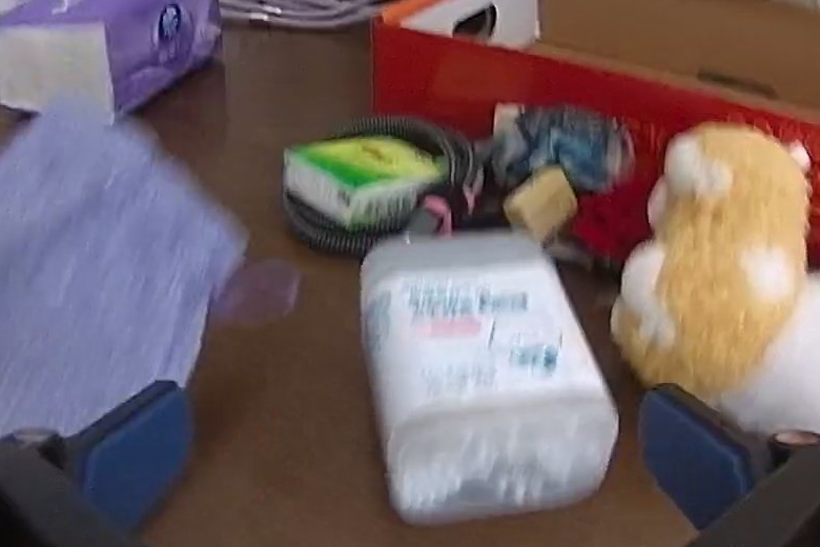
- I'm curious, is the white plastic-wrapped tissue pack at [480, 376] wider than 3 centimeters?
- yes
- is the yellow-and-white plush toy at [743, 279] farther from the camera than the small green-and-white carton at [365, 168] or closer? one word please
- closer
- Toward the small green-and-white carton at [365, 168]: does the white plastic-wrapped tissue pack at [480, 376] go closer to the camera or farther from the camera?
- farther
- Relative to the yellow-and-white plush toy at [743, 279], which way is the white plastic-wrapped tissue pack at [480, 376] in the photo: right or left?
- left
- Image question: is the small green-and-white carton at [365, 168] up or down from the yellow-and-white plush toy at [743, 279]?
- up
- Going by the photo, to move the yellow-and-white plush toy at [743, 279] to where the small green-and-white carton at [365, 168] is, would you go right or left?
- left
